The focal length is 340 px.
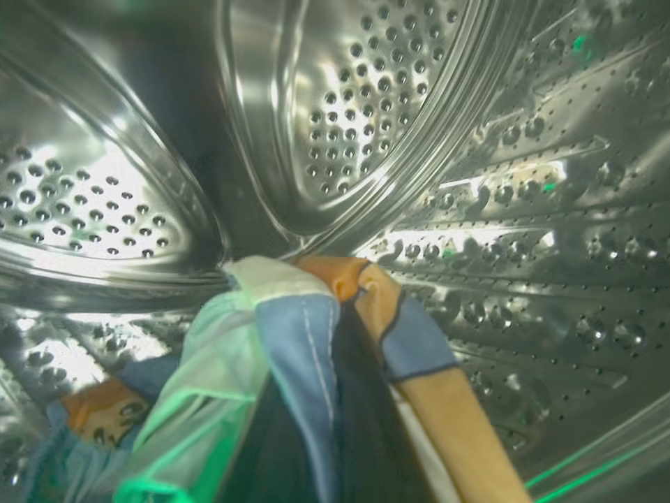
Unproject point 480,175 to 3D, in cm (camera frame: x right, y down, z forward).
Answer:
(11.0, -5.7, 25.9)

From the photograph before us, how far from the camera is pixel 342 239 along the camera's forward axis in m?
0.323

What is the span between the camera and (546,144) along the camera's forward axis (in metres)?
0.221

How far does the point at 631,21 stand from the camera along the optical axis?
174 mm

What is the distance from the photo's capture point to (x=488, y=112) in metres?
0.256

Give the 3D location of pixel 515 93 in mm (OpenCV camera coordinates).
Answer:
(129, -113, 240)

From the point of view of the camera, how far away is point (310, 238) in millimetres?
323

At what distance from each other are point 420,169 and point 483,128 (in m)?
0.057

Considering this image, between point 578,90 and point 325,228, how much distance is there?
21.4 cm

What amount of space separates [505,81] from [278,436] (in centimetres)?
27.6

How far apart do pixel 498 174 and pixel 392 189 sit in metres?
0.087

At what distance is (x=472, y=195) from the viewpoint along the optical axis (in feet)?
0.857

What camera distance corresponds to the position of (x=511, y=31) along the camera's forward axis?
22.8cm

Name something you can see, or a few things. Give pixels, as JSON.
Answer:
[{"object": "clothes", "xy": [296, 328]}]

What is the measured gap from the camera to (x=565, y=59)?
21.0cm
